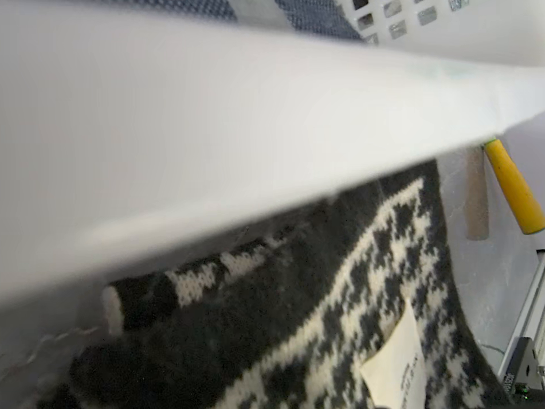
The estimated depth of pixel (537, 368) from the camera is 42 centimetres.
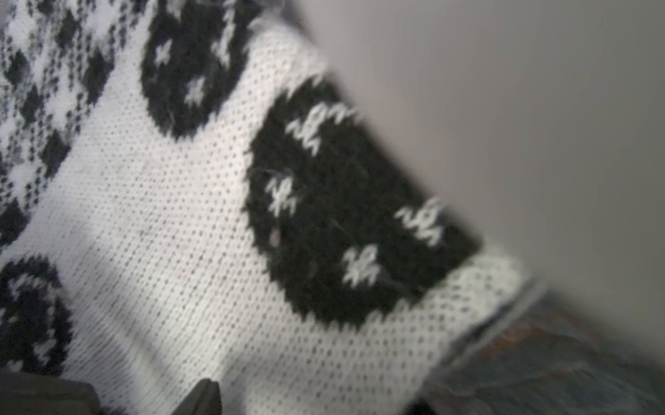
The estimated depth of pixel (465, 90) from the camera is 11 centimetres.
